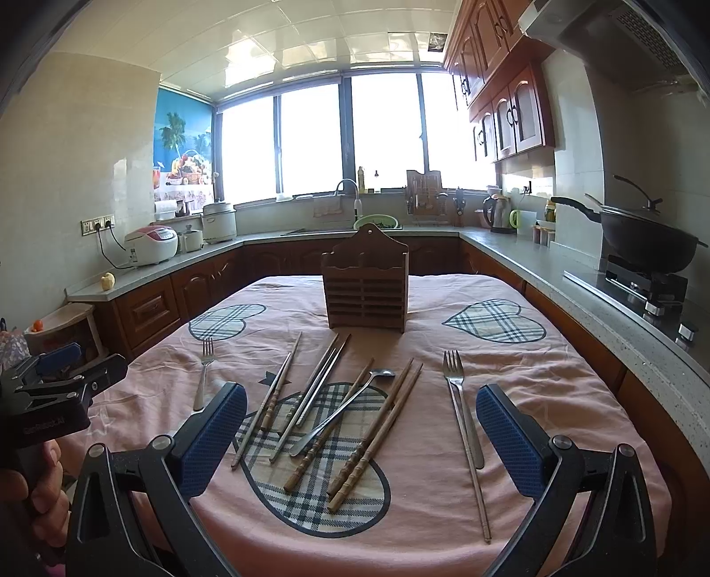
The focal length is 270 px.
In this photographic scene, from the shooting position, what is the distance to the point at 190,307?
1.18 m

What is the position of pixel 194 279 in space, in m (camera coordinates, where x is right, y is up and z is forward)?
(-0.844, 0.126, 1.202)

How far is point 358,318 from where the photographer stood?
1.526 ft

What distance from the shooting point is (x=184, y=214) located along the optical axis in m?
1.63

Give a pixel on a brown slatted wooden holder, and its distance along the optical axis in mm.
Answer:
(365, 291), 446 mm

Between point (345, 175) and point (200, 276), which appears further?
point (345, 175)

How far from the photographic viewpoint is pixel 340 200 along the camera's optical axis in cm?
196.1

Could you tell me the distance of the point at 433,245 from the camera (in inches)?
58.29

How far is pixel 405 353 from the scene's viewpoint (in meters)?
0.38

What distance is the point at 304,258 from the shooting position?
1614 mm

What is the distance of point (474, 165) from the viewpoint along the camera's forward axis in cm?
183.8

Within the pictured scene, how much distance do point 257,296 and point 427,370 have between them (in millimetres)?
496

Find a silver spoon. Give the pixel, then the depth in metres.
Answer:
(326, 422), 0.259 metres

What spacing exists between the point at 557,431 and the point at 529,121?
1.24m

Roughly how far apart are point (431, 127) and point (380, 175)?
602 millimetres

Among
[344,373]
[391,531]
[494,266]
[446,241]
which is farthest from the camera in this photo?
[446,241]

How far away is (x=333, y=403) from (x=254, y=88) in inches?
106.22

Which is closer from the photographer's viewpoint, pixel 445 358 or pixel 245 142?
pixel 445 358

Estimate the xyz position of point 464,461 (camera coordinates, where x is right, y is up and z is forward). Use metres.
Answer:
(0.093, -0.140, 0.201)
